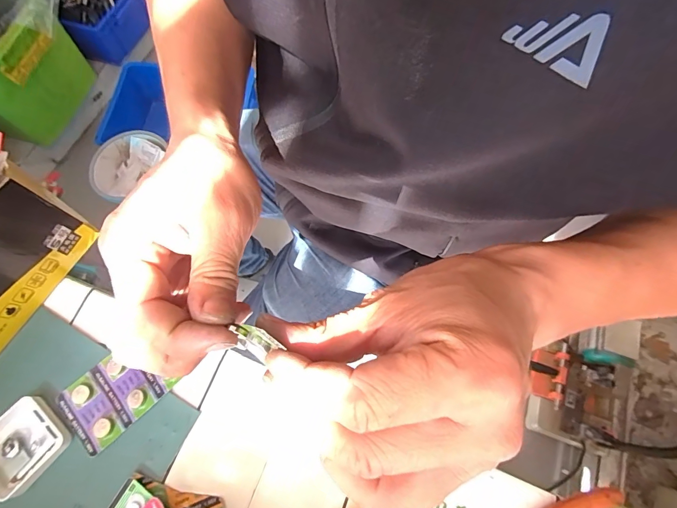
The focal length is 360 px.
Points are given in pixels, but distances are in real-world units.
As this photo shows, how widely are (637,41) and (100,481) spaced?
1.130ft

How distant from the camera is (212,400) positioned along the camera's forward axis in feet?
0.820

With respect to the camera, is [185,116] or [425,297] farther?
[185,116]

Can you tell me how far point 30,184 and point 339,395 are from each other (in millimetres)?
241

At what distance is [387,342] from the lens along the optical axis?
0.142 m

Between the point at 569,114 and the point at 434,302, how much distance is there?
0.090 meters

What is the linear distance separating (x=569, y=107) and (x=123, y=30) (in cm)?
145.7

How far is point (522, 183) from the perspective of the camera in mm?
177

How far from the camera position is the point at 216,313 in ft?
0.489

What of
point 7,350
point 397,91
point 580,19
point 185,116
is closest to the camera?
point 580,19

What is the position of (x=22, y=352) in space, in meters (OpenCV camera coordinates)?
(-0.238, 0.074, 0.266)

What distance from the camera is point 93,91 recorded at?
1179mm

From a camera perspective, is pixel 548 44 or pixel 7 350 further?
pixel 7 350

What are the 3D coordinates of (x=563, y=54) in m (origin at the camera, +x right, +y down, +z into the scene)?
(0.077, -0.069, 0.125)

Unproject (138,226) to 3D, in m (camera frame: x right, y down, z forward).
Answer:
(-0.090, -0.012, 0.160)

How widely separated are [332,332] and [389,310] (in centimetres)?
2.5

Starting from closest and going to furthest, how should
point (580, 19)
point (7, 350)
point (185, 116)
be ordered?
point (580, 19), point (185, 116), point (7, 350)

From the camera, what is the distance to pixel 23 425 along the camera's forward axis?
0.238m

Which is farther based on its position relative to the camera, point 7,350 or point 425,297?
point 7,350

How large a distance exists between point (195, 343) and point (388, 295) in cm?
7.9

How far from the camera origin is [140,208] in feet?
0.532

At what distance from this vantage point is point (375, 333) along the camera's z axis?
0.145 meters

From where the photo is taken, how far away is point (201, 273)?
0.161 metres
